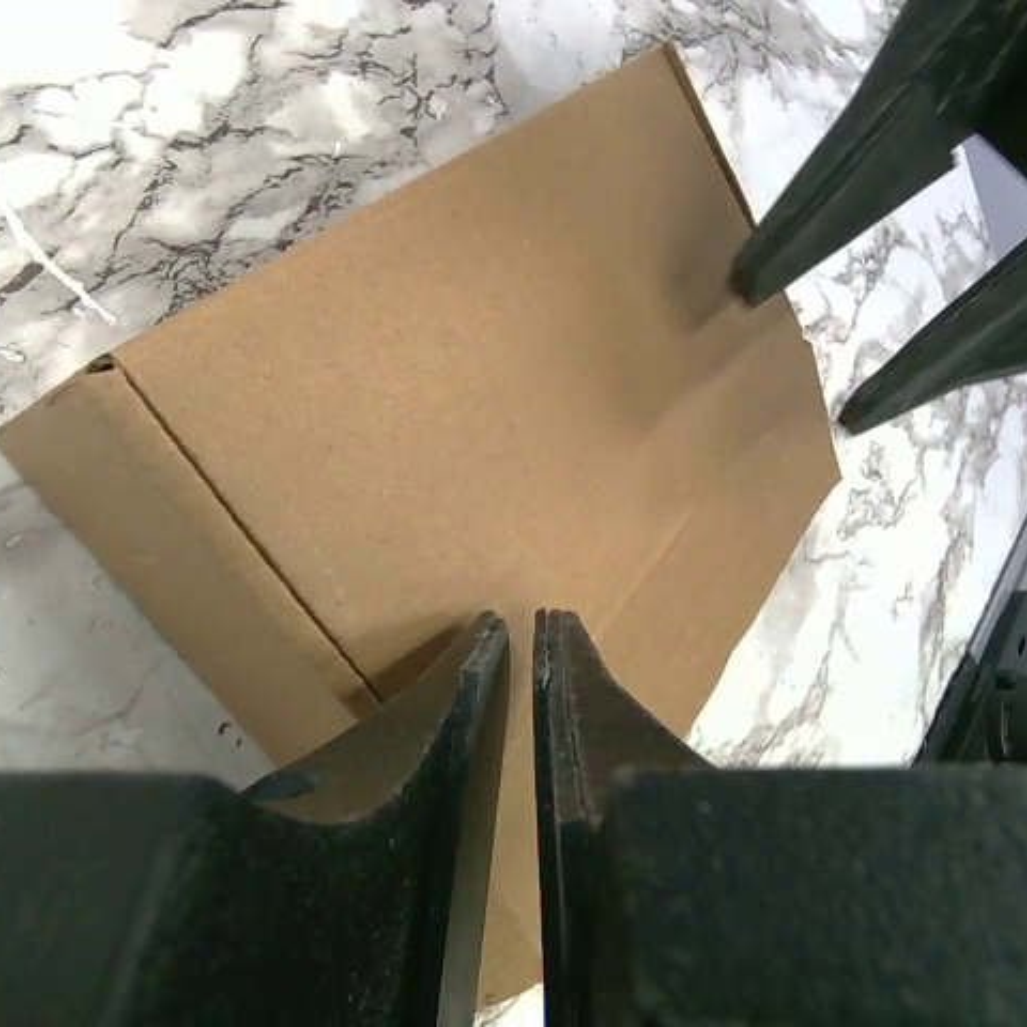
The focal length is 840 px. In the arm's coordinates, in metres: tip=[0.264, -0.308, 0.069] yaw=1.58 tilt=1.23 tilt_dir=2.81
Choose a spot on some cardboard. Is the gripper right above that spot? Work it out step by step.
Cardboard: at (503, 396)
Going straight down, the gripper lands at: (353, 648)
Error right in the picture ≈ -0.002 m
Error up in the picture ≈ 0.045 m
Picture right, in the arm's axes = (cos(yaw), sin(yaw)) = (cos(1.58), sin(1.58)) = (-0.009, 1.000)
Picture up, in the arm's axes = (-sin(yaw), cos(yaw)) = (-1.000, -0.009)
Move = error right × picture right + error up × picture up = -0.002 × (-0.009, 1.000) + 0.045 × (-1.000, -0.009) = (-0.045, -0.002) m
Goal = tip + move = (0.264, -0.308) + (-0.045, -0.002) = (0.219, -0.310) m
Distance to move = √((-0.045)² + (-0.002)²) = 0.045 m
Lined up (within 0.02 m)? 0.045 ≥ 0.02, so no
